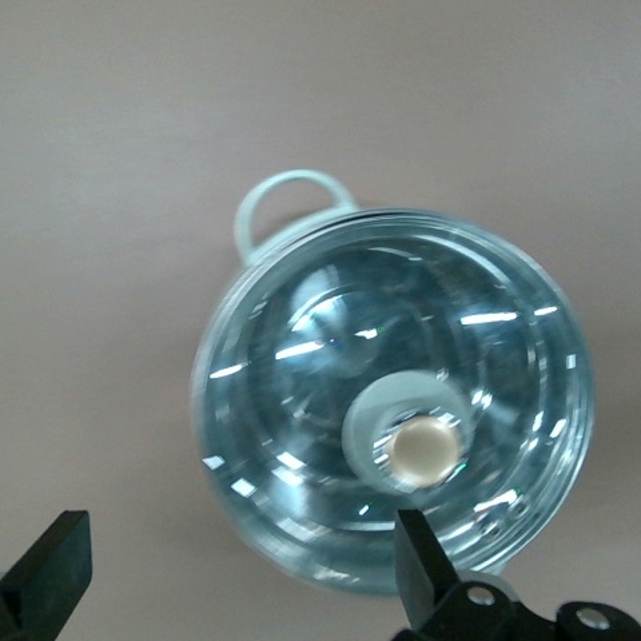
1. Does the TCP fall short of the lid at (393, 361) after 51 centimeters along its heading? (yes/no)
no
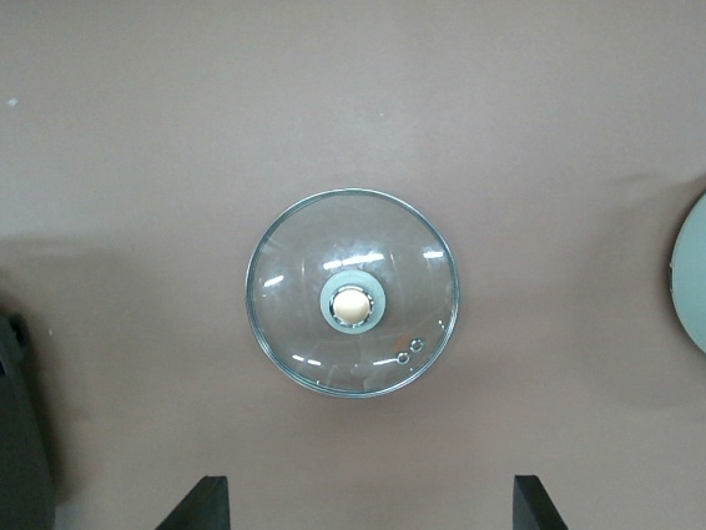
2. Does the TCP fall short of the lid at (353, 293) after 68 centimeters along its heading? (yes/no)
no
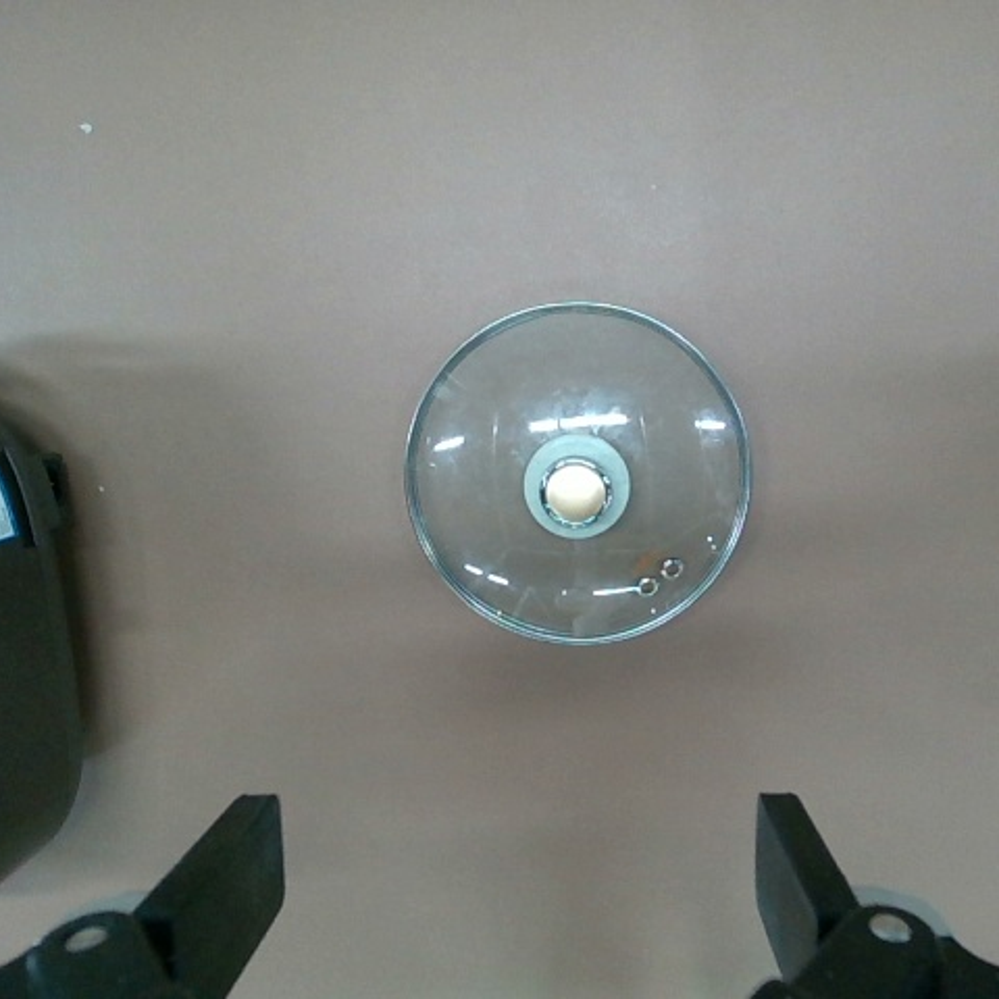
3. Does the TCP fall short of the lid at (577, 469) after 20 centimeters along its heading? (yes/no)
yes
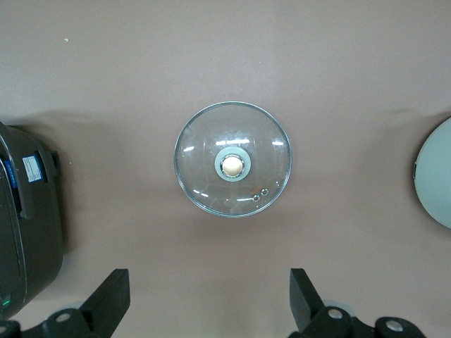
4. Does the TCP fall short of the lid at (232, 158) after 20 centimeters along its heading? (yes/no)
yes
